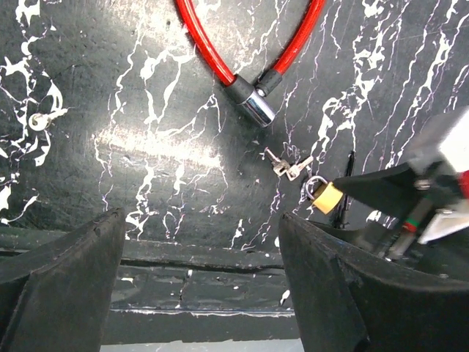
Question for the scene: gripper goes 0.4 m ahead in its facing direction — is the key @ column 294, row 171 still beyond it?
nope
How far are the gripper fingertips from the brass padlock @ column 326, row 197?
about 30.6 cm
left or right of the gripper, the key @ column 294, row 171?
right
